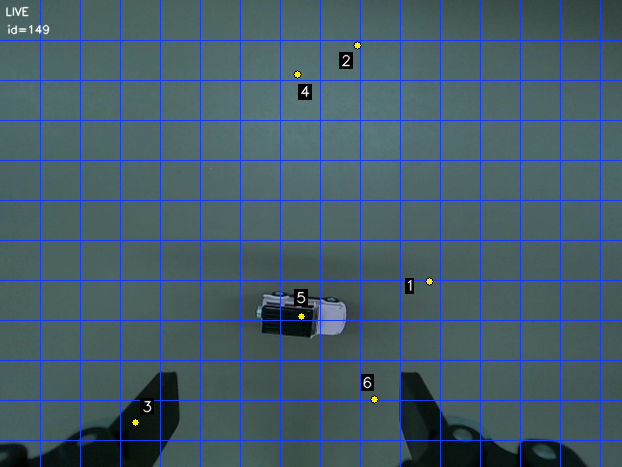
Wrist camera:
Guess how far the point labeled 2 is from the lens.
Maybe 525 millimeters.
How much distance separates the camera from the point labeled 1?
It's 577 millimeters away.
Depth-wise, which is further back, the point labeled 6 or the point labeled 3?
I'd go with the point labeled 6.
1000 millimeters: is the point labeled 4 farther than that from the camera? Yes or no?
no
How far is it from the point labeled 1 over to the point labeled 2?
~361 millimeters
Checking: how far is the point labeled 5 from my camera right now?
Somewhere near 535 millimeters.
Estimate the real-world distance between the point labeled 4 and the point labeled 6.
Around 514 millimeters, point to point.
